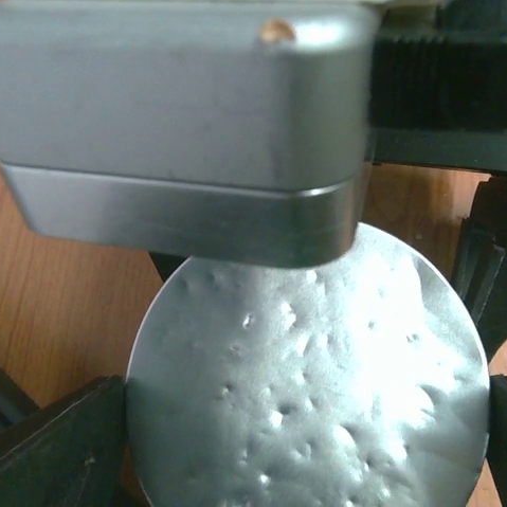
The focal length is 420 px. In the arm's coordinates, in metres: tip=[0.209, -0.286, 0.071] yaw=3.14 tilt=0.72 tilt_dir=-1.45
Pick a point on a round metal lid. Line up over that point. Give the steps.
Round metal lid: pixel (327, 385)
Where the gripper would land: (303, 404)
Error right in the picture ≈ 0.006 m
Error up in the picture ≈ 0.004 m
Picture right, in the arm's axes = (cos(yaw), sin(yaw)) = (cos(3.14), sin(3.14)) = (-1.000, 0.002)
Picture up, in the arm's axes = (-sin(yaw), cos(yaw)) = (-0.002, -1.000)
Move = error right * picture right + error up * picture up = 0.006 * (-1.000, 0.002) + 0.004 * (-0.002, -1.000) = (-0.006, -0.004) m
New position = tip + move = (0.209, -0.286) + (-0.006, -0.004) = (0.203, -0.290) m
Length of the move = sqrt((-0.006)^2 + (-0.004)^2) = 0.007 m
Lined up to begin with (within 0.02 m)? 0.007 < 0.02, so yes
